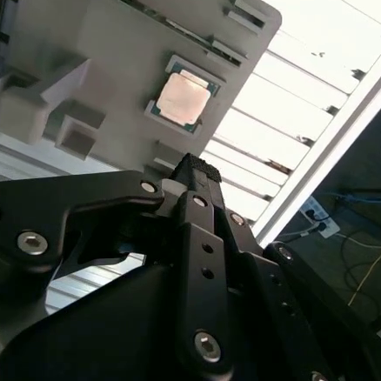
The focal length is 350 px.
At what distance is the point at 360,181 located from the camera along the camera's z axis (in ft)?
4.344

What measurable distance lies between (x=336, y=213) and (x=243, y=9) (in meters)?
1.252

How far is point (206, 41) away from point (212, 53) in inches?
0.80

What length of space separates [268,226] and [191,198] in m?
0.332

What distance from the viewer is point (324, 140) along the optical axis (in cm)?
37.3

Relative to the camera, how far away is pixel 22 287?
6.8 centimetres

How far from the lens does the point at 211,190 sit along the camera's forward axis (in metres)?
0.148

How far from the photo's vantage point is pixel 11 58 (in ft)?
1.062

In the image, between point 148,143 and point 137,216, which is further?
point 148,143

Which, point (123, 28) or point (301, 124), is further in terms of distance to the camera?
point (301, 124)

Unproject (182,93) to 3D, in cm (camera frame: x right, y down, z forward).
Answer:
(-0.8, -9.2, 32.7)

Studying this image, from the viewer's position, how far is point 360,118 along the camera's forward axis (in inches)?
14.17

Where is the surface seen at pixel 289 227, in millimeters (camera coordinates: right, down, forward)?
(412, 153, 1449)

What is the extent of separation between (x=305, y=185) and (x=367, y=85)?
12.1 centimetres

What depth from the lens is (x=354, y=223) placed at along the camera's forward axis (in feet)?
4.574

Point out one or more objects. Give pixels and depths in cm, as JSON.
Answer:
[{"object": "cpu", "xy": [183, 99], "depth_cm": 33.0}]

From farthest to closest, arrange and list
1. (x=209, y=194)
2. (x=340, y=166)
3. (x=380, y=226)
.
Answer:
(x=380, y=226) → (x=340, y=166) → (x=209, y=194)

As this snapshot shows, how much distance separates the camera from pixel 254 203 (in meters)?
0.418
